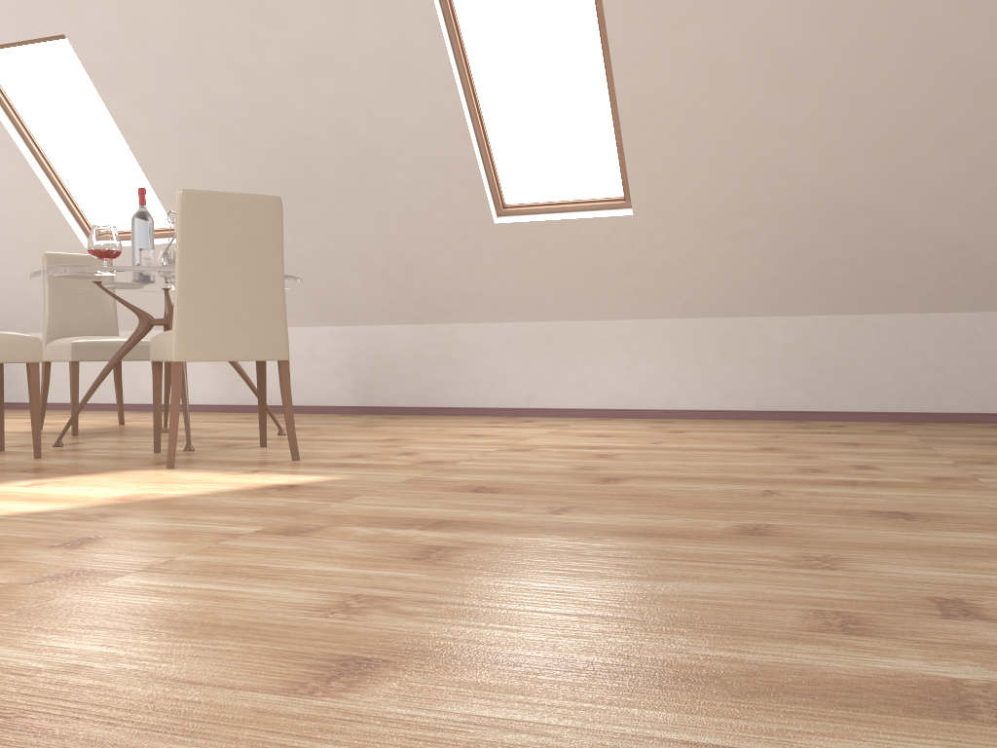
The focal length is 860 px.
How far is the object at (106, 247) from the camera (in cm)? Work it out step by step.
Opposite edges: (106, 224), (106, 265)
True size ~ 17.3 cm
Apparent size = 265 - 224 = 41 px
Distance = focal length * true size / apparent size = 860 * 17.3 / 41 = 362.9 cm
